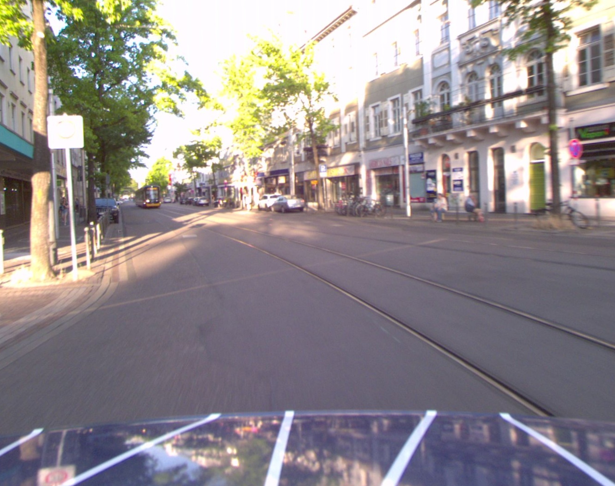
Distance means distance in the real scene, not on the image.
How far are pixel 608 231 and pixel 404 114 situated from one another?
1138cm

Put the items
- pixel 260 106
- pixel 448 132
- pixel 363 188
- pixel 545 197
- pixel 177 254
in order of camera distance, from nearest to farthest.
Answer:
pixel 177 254
pixel 545 197
pixel 448 132
pixel 363 188
pixel 260 106

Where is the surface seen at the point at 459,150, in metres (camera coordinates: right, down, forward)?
(8.34, -5.14, 23.02)

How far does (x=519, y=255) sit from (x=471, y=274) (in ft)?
8.20

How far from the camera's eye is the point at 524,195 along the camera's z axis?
19.8 m

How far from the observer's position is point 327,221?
891 inches

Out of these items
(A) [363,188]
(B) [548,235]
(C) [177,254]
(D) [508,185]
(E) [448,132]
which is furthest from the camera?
(A) [363,188]

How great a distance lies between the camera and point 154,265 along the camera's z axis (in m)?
10.6

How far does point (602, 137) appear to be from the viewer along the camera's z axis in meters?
16.4

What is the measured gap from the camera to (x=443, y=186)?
81.6 feet

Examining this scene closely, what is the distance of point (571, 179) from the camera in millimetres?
17815

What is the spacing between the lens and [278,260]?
10.5 metres

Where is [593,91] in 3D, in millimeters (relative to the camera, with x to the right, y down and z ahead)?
(11218, -5987, 16430)

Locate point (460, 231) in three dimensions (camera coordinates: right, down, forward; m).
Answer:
(5.82, -0.49, 16.27)

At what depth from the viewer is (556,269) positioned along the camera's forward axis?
8.33 m

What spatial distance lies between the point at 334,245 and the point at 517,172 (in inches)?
476

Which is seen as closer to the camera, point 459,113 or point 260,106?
point 459,113

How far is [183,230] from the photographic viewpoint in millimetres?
20129

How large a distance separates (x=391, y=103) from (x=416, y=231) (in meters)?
15.0

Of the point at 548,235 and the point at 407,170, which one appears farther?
the point at 407,170

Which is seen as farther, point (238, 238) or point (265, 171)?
point (265, 171)

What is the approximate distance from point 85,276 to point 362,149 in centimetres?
2561

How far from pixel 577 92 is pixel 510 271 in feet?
42.8
